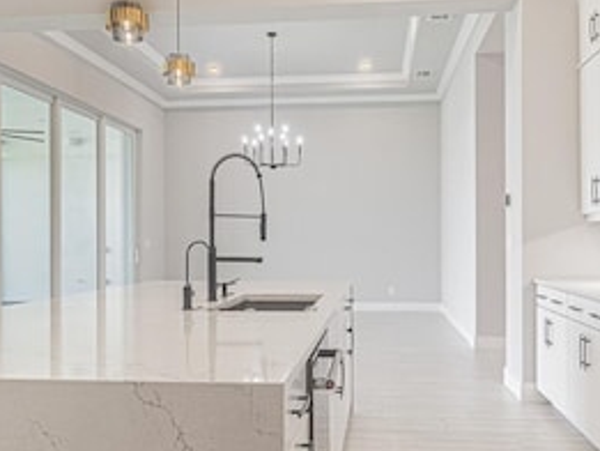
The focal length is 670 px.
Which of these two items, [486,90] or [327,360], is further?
[486,90]

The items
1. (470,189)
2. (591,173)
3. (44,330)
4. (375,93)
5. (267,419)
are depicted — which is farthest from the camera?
(375,93)

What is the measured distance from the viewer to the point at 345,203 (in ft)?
33.2

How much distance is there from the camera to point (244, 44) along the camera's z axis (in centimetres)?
768

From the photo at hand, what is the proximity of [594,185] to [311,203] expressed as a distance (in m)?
6.27

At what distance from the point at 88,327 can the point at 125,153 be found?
24.4 feet

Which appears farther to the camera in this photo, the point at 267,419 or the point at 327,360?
the point at 327,360

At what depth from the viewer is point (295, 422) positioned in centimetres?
149

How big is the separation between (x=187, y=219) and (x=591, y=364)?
7.94 metres

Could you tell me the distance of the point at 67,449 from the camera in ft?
4.37

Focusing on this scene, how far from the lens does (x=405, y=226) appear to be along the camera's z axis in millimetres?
9995

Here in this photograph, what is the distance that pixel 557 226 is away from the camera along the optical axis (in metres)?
4.40

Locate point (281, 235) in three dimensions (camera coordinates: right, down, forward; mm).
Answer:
(-262, 167, 10183)

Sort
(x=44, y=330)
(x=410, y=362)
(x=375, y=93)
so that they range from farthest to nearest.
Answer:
1. (x=375, y=93)
2. (x=410, y=362)
3. (x=44, y=330)

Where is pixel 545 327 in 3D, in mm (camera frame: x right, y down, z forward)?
(1539, 641, 4126)

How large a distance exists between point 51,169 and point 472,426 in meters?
5.19

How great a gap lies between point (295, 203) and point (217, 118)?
1755mm

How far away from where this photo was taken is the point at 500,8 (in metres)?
4.64

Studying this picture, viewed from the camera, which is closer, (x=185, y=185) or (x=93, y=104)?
(x=93, y=104)

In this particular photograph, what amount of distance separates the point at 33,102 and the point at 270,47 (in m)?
2.61

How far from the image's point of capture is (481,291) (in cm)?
676

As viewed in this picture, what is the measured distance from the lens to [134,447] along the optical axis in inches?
51.8

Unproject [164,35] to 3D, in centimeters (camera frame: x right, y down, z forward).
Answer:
(-145, -203, 740)
